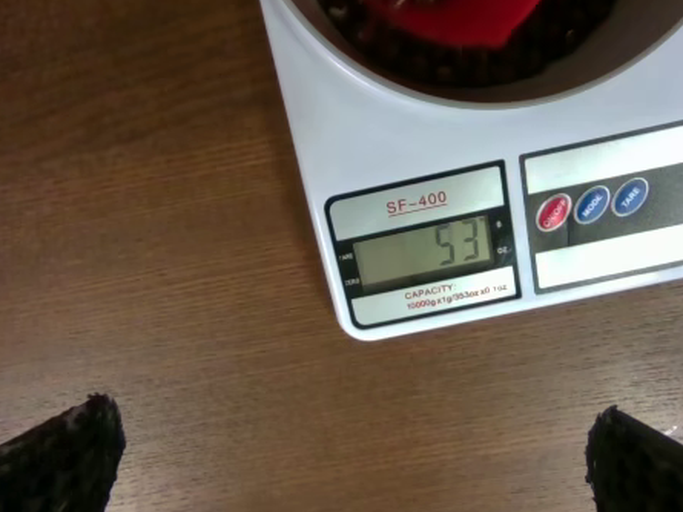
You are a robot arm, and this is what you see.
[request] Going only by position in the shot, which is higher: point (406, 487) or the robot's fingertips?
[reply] the robot's fingertips
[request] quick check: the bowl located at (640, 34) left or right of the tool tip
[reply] right
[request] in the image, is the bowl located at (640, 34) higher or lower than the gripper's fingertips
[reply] higher
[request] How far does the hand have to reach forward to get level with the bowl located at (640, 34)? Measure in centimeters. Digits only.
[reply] 6.5
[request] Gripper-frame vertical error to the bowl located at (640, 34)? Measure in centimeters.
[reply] up: 6.8
